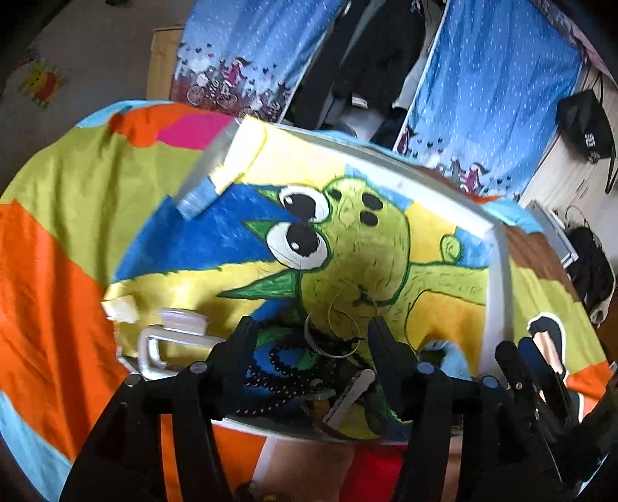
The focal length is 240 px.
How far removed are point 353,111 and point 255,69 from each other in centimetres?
45.3

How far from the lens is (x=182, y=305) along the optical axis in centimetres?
16.7

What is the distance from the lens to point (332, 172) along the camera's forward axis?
0.241m

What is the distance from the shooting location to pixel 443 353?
0.597ft

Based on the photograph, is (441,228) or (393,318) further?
(441,228)

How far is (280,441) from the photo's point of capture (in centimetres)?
14.7

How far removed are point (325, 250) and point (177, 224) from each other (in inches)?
5.13

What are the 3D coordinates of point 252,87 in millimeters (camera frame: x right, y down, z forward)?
(-229, -676, 732)

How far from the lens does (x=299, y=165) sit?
9.23 inches

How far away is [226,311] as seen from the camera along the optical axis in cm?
17.4

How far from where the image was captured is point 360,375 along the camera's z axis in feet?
0.540

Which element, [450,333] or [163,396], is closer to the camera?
[163,396]

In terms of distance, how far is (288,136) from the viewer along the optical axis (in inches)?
8.74

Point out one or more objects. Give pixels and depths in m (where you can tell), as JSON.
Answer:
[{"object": "black bead necklace", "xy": [286, 366]}, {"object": "shallow white-walled tray", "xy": [496, 293], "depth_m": 0.219}, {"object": "painted green cartoon creature", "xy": [367, 247], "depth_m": 0.219}, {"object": "multicoloured blanket", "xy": [58, 251]}, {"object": "pale hair clip", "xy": [349, 397], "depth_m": 0.154}]

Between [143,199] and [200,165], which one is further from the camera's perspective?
[143,199]

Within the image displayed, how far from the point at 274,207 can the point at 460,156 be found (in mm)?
917

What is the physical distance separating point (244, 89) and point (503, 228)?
0.967 metres

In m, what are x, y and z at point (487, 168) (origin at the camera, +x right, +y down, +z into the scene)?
(0.721, -0.373, 0.711)
